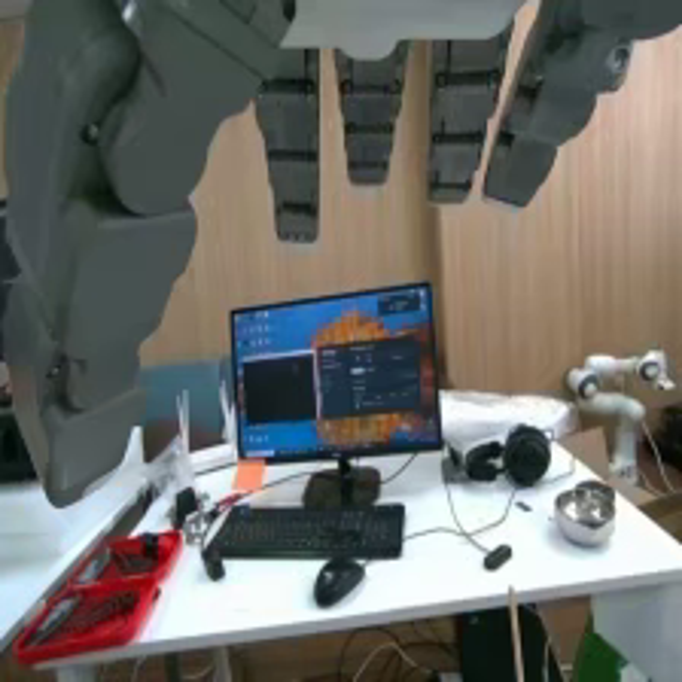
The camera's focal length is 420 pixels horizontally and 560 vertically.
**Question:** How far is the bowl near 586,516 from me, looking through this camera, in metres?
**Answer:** roughly 0.810 metres

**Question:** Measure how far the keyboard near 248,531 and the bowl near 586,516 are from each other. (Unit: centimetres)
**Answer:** roughly 72.9 centimetres

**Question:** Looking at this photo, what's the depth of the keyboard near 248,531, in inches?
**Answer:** roughly 38.9 inches

